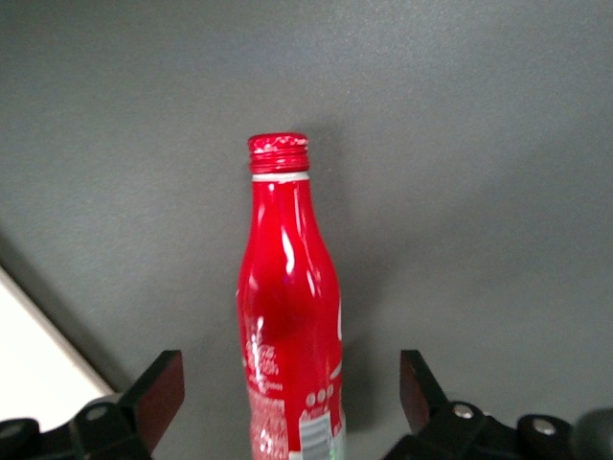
> Give the pixel coordinates of a bottle. Answer in JSON.
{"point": [287, 287]}
